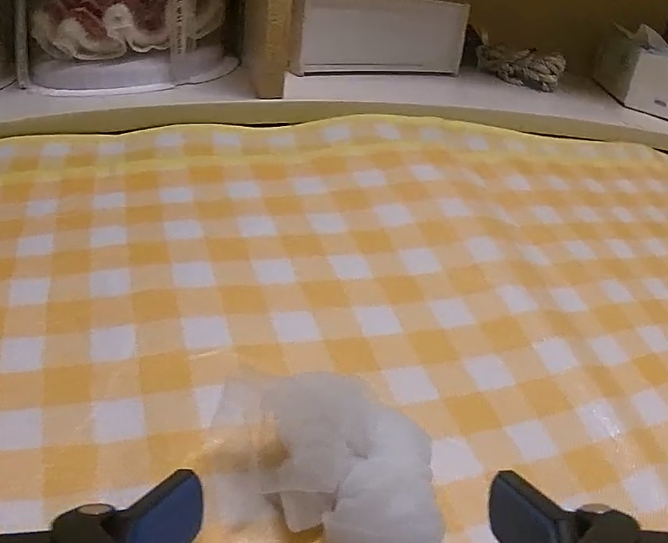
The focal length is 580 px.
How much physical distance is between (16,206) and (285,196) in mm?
158

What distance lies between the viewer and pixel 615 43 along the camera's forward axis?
2.068 feet

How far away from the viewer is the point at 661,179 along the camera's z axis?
0.465 meters

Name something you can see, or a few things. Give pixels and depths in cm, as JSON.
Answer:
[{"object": "yellow checked cloth", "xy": [427, 260], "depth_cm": 30.7}, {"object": "soft white gauze roll", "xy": [372, 502], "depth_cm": 14.8}]

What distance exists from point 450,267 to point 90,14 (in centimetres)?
33.9

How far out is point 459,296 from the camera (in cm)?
28.7

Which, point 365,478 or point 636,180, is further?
point 636,180

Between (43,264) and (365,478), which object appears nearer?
(365,478)

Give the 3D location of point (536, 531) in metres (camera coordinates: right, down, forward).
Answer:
(0.043, 0.055, 0.109)

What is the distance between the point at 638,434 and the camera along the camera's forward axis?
0.229m

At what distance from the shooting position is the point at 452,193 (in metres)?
0.359

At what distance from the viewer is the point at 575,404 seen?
238 mm

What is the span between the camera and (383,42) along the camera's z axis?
1.625 feet

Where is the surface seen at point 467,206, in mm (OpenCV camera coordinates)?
(81, -41, 349)

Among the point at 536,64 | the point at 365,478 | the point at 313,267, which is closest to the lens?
the point at 365,478

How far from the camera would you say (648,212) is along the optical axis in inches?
16.10

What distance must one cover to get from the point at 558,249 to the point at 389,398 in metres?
0.174

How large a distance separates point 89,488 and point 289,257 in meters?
0.155
